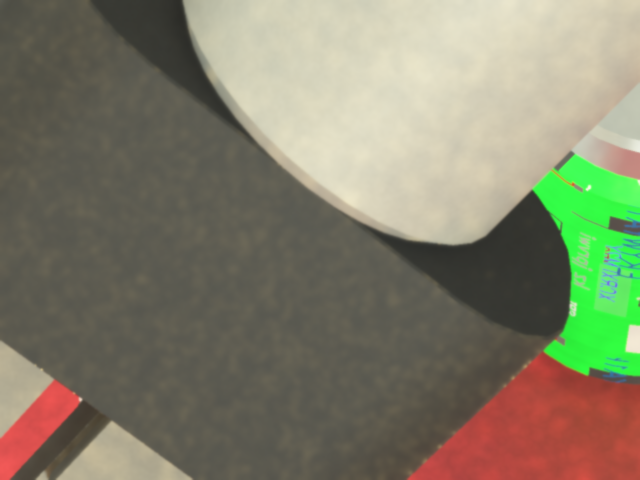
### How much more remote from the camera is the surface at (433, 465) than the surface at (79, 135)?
about 0.351 m

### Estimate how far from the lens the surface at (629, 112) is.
about 0.584 m

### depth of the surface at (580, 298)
about 0.633 m

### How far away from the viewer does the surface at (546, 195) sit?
about 0.611 m

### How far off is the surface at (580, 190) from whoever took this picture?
about 0.597 m

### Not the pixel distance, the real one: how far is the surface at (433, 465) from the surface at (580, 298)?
about 0.064 m

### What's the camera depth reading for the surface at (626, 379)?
about 0.656 m

